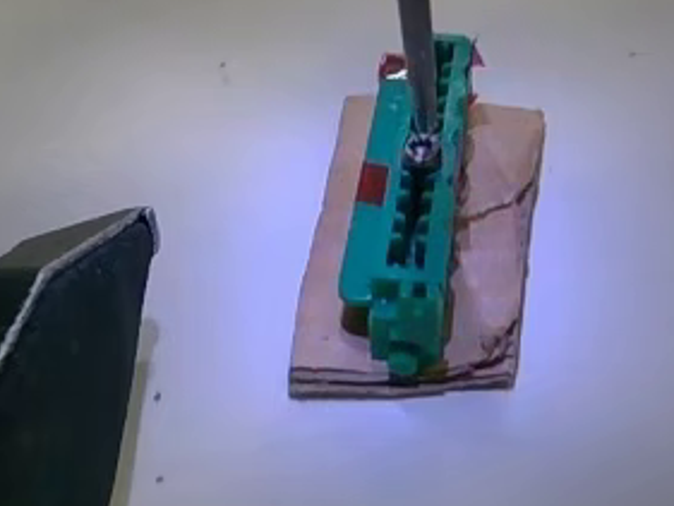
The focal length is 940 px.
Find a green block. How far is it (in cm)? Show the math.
Location: (396, 260)
Edges: (356, 200), (454, 210)
Size in the image = √((454 − 356)² + (210 − 200)²) = 99 px
Real size ≈ 1.2 cm
Depth = focal length × real size ÷ size in the image = 940 × 1.2 ÷ 99 = 11.4 cm
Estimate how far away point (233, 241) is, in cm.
13.1
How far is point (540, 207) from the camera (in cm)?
13.2
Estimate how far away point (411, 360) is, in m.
0.11
